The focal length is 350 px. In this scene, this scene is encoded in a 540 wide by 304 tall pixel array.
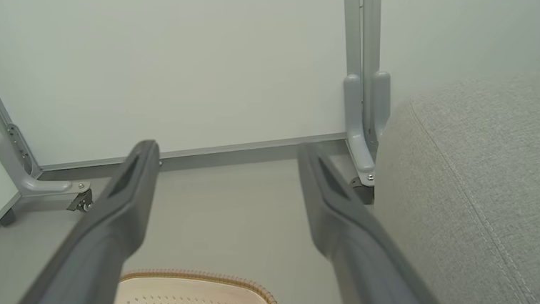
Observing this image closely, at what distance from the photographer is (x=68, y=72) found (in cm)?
85.8

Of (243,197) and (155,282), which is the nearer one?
(155,282)

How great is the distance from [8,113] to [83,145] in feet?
0.78

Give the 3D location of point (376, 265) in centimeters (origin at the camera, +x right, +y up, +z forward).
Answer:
(2.1, -2.2, 7.5)

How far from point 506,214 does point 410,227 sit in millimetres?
115

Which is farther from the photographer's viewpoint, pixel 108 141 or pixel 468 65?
pixel 108 141

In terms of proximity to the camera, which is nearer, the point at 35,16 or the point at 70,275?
the point at 70,275

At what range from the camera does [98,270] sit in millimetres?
67

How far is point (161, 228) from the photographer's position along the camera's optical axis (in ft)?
2.79

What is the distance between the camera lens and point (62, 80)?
34.23 inches

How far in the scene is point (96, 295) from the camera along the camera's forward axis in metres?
0.07

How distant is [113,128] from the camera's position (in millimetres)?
950

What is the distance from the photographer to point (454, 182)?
384mm

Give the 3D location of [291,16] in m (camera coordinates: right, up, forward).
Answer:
(0.049, 0.312, 0.800)

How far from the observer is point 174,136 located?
0.96 m

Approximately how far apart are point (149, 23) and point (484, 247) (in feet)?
2.53

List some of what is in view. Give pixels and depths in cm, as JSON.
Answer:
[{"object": "seat", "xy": [530, 187], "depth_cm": 33.5}, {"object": "basket", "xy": [201, 281], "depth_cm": 53.3}]

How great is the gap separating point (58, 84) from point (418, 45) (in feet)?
3.01
